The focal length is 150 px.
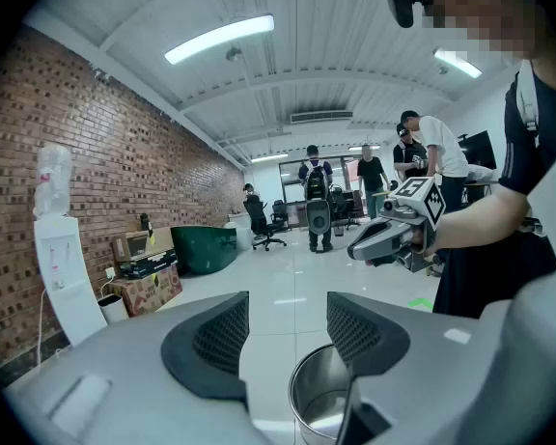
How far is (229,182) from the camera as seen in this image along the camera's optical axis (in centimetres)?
411.0

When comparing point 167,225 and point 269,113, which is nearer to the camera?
point 167,225

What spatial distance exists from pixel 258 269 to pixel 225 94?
2.868 meters

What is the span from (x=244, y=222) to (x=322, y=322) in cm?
318.8

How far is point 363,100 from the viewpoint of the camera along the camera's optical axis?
93.62 inches

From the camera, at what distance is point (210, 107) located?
231.9 cm

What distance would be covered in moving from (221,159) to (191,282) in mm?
3339

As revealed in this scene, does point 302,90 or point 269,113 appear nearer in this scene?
point 302,90

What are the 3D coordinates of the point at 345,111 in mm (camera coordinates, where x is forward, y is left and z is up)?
(2587, -1459, 2485)

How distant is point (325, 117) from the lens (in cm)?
269.3

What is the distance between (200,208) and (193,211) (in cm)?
22.0

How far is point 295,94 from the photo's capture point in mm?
2319

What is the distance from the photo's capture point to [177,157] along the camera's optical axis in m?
2.031

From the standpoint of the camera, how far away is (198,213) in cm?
253.2

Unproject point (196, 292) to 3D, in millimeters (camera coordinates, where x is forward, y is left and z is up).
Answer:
(1302, 837, -714)

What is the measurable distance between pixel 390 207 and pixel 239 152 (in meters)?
4.705

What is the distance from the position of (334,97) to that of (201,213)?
362.2cm

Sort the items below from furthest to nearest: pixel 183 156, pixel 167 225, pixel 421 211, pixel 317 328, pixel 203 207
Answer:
pixel 203 207
pixel 183 156
pixel 167 225
pixel 317 328
pixel 421 211

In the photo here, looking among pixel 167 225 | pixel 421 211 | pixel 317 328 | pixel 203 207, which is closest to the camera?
pixel 421 211

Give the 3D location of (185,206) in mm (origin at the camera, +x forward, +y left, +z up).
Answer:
(2206, 1529, 272)

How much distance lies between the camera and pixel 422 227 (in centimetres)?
17.0

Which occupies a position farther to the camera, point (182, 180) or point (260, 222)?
point (260, 222)

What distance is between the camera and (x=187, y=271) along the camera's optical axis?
1950mm
